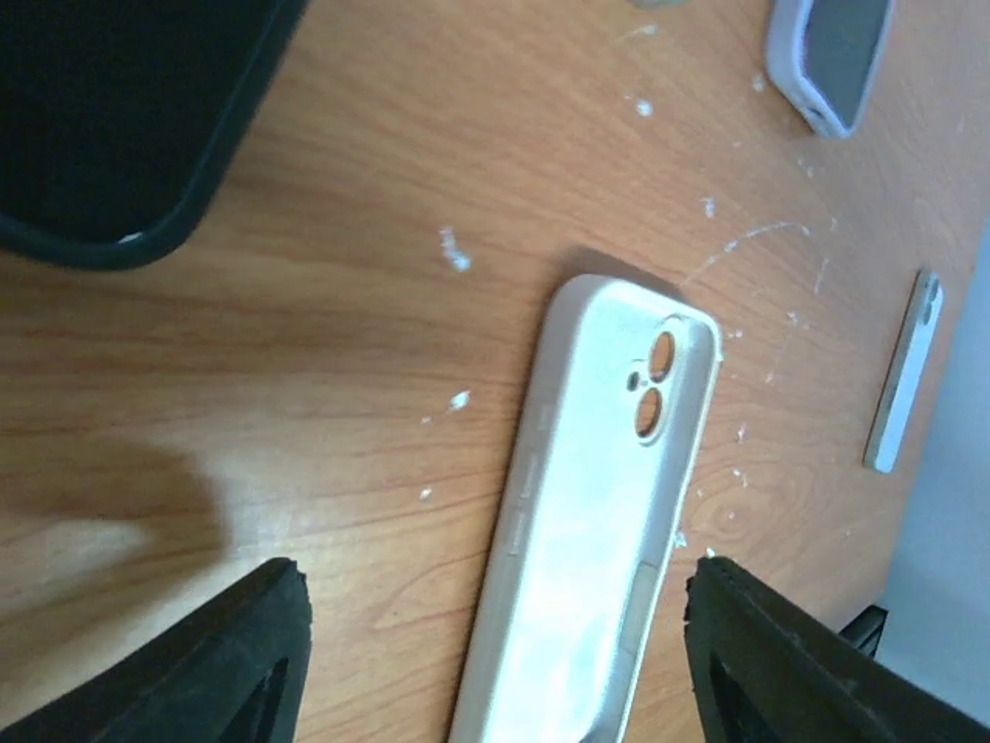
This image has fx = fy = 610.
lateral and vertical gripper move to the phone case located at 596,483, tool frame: right by 2.8cm; down by 2.9cm
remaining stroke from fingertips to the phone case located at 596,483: 7.1cm
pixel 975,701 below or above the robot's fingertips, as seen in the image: below
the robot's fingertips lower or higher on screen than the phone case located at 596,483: lower
